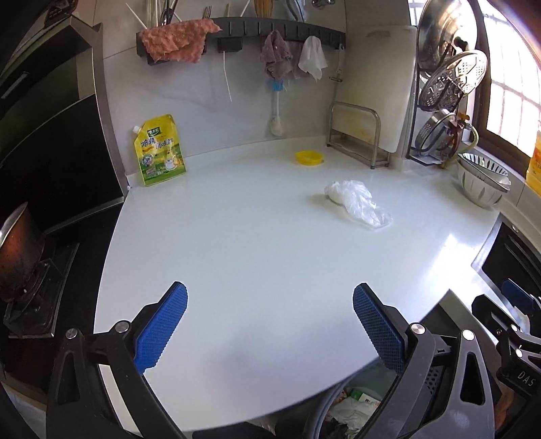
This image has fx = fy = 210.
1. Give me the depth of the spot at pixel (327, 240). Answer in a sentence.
It's 0.308 meters away.
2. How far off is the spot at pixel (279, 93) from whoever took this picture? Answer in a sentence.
It's 0.520 meters away.
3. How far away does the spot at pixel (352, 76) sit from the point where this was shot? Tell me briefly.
Roughly 0.480 meters from the viewpoint.
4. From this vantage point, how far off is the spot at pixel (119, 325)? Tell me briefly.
0.062 meters or so.
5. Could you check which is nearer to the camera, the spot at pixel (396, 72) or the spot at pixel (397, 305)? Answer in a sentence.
The closer one is the spot at pixel (397, 305).
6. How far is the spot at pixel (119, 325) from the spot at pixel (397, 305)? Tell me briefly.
Roughly 0.271 meters in a straight line.
